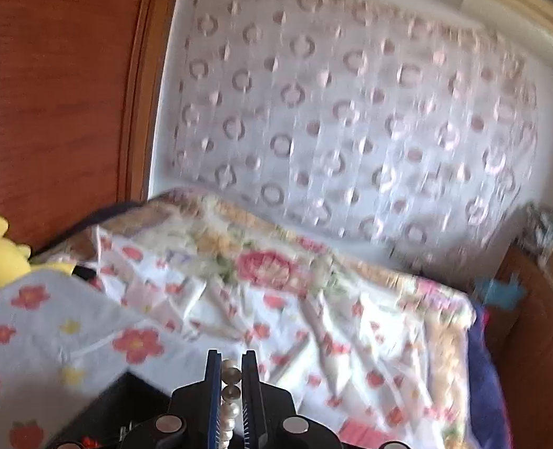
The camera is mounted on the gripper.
- Estimate the camera's range to the box @ (x=107, y=416). No need to be exact.
- 0.2 m
- Determine whether pixel (x=24, y=320) is positioned at a distance of less than 0.2 m from the camera.
- no
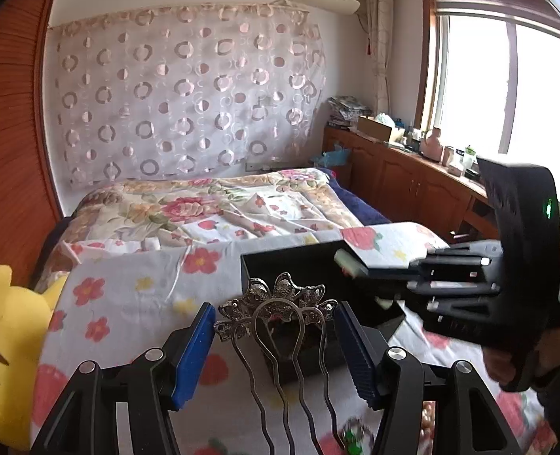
- Estimate the camera's range to pixel (x=359, y=112). No need to be exact.
- 2.0 m
- Determine whether pixel (x=162, y=352) is positioned at a distance of less than 0.2 m from the camera.
- yes
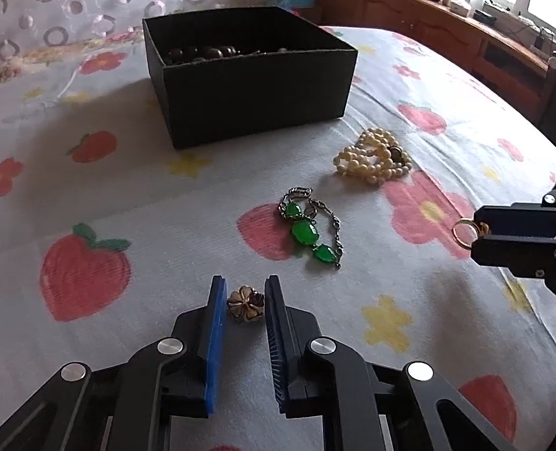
- Estimate the camera's range to the wooden sideboard @ (x=479, y=42). No need to be exact.
- 1.0 m
- Determine whether the open black box @ (x=247, y=99) is positioned at a distance of less than 0.1 m from the camera.
- no
